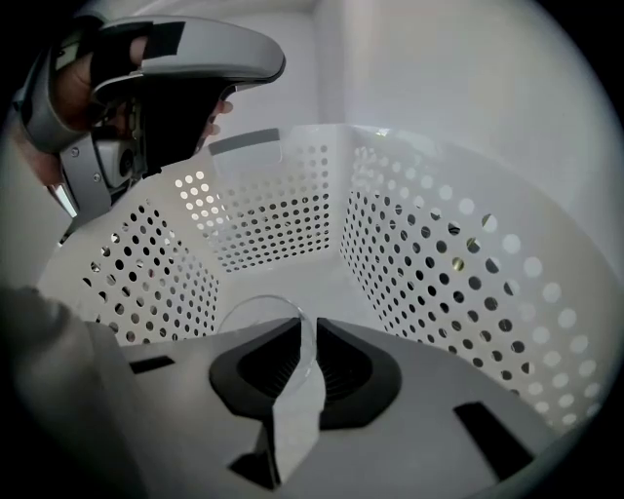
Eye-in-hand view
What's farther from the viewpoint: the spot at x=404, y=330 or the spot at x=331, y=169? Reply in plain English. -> In this photo, of the spot at x=404, y=330 and the spot at x=331, y=169, the more distant one is the spot at x=331, y=169.
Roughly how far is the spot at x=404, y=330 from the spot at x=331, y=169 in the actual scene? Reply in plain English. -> The segment joining the spot at x=404, y=330 and the spot at x=331, y=169 has a length of 21.7 centimetres.
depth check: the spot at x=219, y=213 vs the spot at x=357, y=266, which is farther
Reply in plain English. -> In this photo, of the spot at x=219, y=213 and the spot at x=357, y=266, the more distant one is the spot at x=357, y=266.
